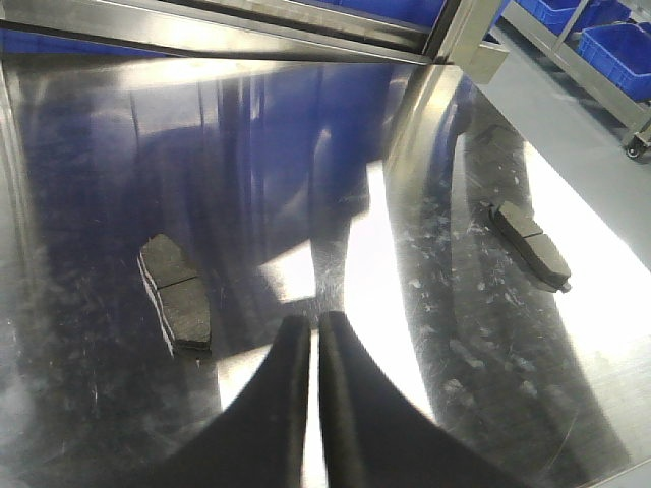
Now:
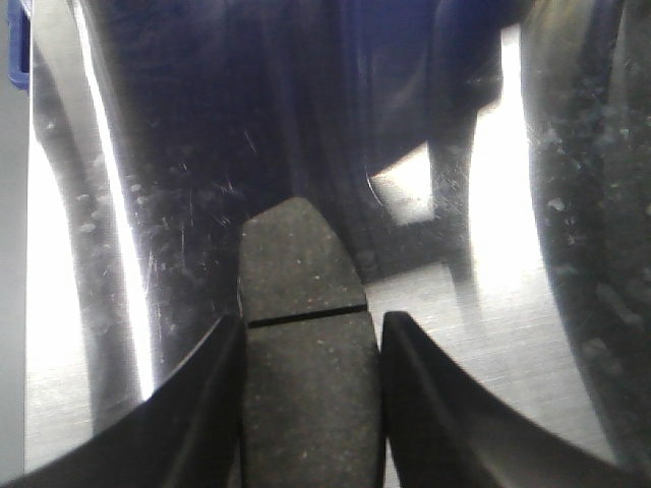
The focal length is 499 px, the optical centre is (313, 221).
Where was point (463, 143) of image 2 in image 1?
[340, 240]
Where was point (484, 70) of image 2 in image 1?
[355, 190]
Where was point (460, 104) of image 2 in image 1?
[337, 212]
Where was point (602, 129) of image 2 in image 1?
[441, 232]
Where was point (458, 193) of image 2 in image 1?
[336, 276]
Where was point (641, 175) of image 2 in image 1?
[471, 262]
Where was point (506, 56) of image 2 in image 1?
[371, 181]
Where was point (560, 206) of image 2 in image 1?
[418, 285]
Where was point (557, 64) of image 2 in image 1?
[405, 188]
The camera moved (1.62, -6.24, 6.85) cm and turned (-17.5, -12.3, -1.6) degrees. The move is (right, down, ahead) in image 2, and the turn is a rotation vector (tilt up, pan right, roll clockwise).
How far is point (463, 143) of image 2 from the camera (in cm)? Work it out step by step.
In image 1: (340, 240)
Lens distortion: small
Without the rotation = (340, 240) rotated by (17.5, 12.3, 1.6) degrees = (456, 84)
Shift in y = 84 - 143 = -59 px
Pixels from centre = 84 - 221 = -137 px
Depth = (focal length * move down - pixels from centre * move ahead) / shift = (499 * (-6.24) - (-137) * 6.85) / (-59) = (-3113.76 - (-938.45)) / (-59) = -2175.31 / (-59) = 36.9 cm
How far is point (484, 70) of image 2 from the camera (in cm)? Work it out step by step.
In image 1: (355, 190)
Lens distortion: small
Without the rotation = (355, 190) rotated by (17.5, 12.3, 1.6) degrees = (478, 26)
Shift in y = 26 - 70 = -44 px
Pixels from centre = 26 - 221 = -195 px
Depth = (focal length * move down - pixels from centre * move ahead) / shift = (499 * (-6.24) - (-195) * 6.85) / (-44) = (-3113.76 - (-1335.75)) / (-44) = -1778.01 / (-44) = 40.4 cm
